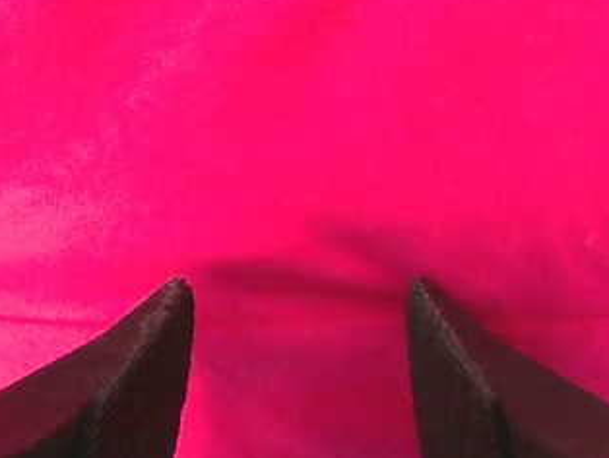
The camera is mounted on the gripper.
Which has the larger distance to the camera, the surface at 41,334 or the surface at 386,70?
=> The surface at 41,334.
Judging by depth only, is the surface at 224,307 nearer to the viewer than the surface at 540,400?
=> No.
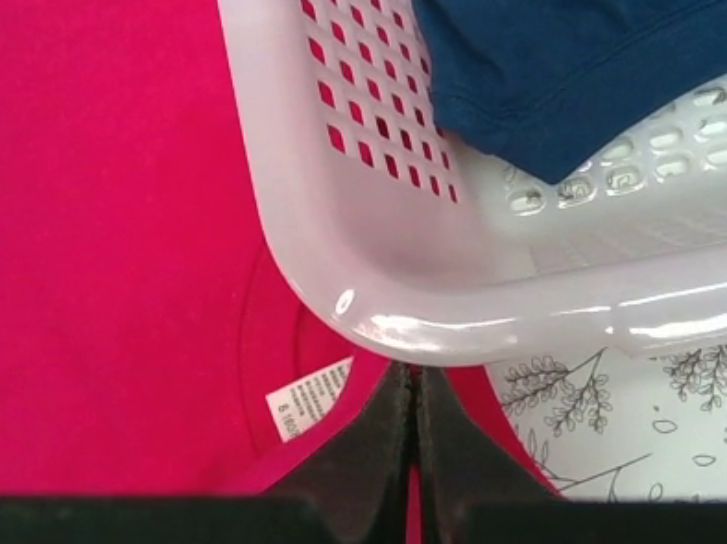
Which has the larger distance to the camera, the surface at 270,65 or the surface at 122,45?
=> The surface at 122,45.
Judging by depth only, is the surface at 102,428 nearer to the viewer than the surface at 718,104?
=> No.
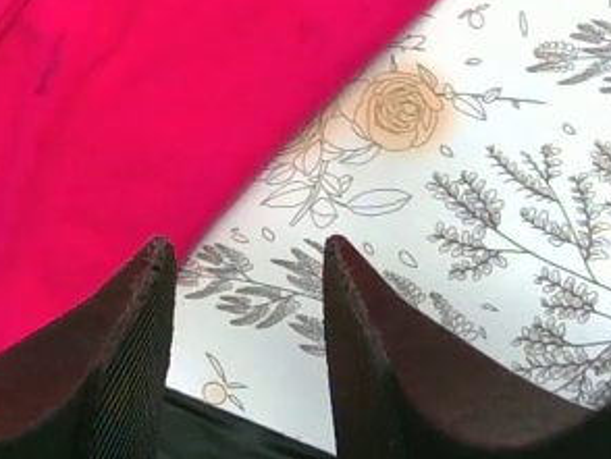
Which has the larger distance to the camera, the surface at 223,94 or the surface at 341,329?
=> The surface at 223,94.
